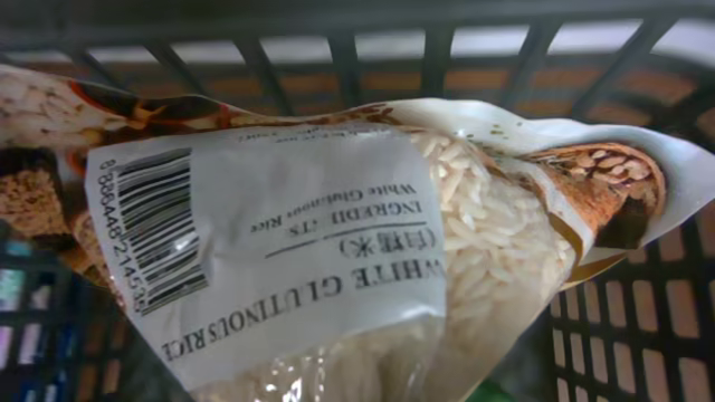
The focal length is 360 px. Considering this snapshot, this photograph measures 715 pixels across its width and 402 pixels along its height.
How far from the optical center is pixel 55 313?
9.74 inches

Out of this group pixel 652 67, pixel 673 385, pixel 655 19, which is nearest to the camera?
pixel 655 19

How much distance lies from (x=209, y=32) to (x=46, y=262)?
0.726 ft

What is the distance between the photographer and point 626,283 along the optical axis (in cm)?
20.1

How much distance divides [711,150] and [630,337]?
4.24 inches

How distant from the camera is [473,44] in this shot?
0.136 meters

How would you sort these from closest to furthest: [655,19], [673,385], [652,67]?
[655,19], [652,67], [673,385]

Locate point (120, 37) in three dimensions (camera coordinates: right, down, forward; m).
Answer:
(-0.086, -0.060, 0.132)

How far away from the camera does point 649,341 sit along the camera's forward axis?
0.601 feet

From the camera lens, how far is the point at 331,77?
156 millimetres

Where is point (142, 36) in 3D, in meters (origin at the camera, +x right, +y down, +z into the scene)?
(-0.078, -0.060, 0.132)

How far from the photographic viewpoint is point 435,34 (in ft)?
0.432

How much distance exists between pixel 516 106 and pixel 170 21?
0.149m

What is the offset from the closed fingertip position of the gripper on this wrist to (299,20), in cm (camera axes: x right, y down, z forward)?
(-1.9, -9.8, 3.3)

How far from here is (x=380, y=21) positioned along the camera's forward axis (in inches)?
5.02

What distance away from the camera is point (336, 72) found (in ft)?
0.500

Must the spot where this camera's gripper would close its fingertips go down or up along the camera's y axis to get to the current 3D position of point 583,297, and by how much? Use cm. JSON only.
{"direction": "down", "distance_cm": 3.0}

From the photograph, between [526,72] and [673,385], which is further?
[673,385]

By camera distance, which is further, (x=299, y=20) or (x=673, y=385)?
(x=673, y=385)

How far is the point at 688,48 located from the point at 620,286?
0.430 feet

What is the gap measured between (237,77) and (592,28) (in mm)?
137

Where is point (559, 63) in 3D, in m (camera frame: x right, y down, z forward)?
(0.081, -0.054, 0.143)

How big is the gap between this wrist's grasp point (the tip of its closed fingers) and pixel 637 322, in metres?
0.183

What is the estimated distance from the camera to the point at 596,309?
226 millimetres

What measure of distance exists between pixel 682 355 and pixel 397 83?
180 mm

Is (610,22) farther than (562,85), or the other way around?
(562,85)

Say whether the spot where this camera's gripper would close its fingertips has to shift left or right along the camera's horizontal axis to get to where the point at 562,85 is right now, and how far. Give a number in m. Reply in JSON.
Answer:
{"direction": "right", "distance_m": 0.090}
